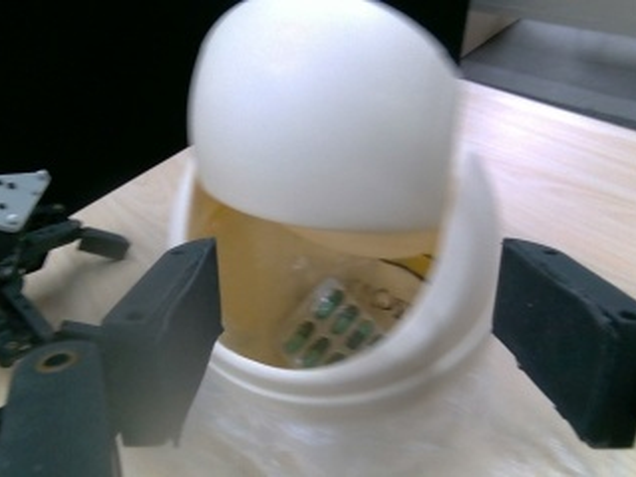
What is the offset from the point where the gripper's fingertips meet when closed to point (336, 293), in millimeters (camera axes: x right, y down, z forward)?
(4, 32, 194)

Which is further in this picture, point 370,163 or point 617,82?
point 617,82

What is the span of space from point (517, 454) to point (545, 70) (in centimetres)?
186.2

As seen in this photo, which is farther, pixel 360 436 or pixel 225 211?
pixel 225 211

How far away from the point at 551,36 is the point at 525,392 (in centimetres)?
210.9

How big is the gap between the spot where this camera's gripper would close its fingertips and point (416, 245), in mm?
35

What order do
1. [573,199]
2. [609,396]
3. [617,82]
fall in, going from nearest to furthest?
1. [609,396]
2. [573,199]
3. [617,82]

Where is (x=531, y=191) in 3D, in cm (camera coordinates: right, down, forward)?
(18.0, -3.9, 36.3)

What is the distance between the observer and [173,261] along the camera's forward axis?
90 mm

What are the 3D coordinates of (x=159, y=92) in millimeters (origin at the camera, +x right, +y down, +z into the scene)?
(-304, -281, 829)

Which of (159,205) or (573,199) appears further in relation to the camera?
(159,205)

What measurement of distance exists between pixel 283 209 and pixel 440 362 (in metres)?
0.069

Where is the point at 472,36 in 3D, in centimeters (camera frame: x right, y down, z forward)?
(65.9, -86.3, 183.4)

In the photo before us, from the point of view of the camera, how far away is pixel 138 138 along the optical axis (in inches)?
33.11

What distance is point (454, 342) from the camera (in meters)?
0.137

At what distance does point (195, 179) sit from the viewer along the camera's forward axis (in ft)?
0.559

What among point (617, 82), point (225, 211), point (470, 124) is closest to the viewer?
point (225, 211)

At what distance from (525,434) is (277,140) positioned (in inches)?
8.33

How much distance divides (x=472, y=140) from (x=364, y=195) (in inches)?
13.39

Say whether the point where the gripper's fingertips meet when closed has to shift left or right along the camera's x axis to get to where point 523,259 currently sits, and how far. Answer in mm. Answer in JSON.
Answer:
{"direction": "right", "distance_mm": 33}

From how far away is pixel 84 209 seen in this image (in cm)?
46.8

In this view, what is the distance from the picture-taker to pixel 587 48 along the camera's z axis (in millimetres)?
1764

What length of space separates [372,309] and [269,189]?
0.604 feet

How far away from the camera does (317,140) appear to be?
124 millimetres

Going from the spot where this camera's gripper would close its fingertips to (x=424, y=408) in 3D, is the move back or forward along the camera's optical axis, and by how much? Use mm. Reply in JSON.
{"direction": "forward", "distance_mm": 34}

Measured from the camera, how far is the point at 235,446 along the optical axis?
0.249 meters

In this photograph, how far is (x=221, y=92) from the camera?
0.449ft
